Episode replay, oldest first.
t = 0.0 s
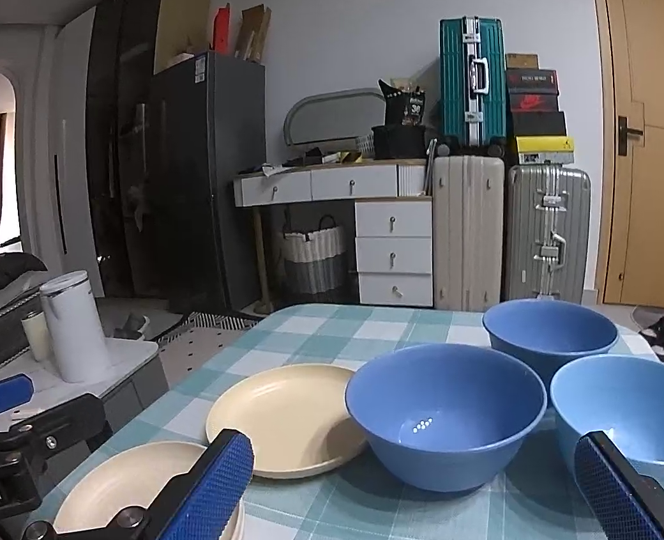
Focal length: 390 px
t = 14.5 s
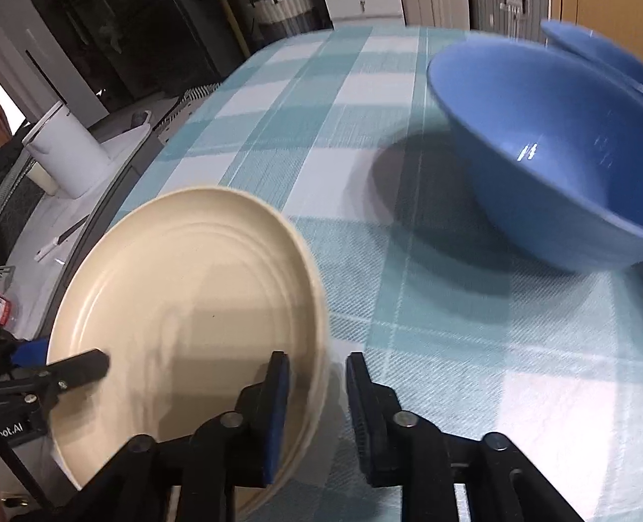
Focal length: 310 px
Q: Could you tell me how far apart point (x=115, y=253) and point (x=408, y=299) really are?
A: 0.20 m
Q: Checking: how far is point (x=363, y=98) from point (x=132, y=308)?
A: 0.27 m
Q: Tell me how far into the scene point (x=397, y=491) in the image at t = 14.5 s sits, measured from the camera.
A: 0.11 m
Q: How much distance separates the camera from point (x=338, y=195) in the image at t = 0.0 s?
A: 1.75 m
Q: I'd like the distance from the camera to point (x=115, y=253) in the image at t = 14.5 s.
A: 0.18 m
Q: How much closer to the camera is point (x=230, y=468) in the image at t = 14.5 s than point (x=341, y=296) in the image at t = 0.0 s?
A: 1.90 m
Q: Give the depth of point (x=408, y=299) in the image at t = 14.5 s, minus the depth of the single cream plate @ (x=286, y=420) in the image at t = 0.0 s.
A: -0.26 m
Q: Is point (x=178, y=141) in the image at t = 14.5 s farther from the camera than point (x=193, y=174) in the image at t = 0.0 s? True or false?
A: false
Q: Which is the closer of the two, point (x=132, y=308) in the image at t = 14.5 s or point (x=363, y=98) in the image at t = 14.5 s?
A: point (x=132, y=308) in the image at t = 14.5 s
